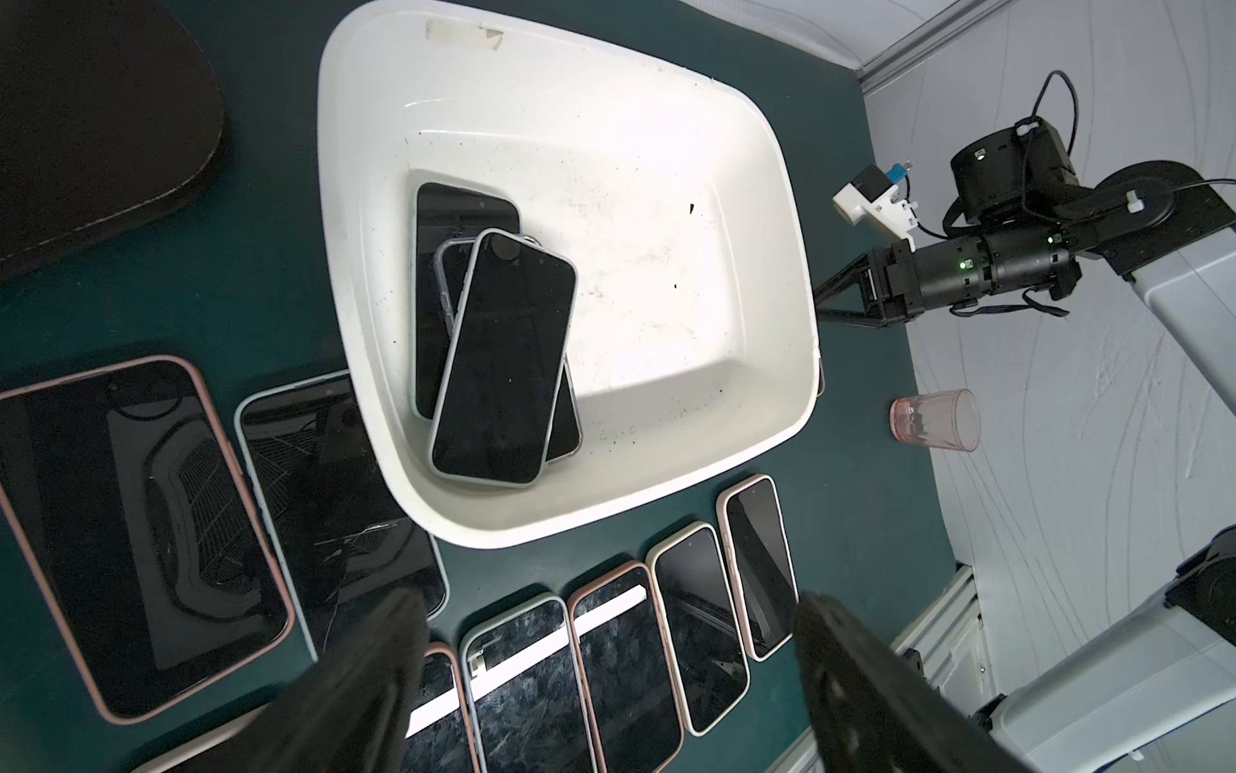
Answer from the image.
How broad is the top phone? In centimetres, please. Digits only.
7.0
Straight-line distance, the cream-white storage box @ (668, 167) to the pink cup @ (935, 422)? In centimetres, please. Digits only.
44.0
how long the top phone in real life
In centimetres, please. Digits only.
14.1
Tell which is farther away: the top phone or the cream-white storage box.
cream-white storage box
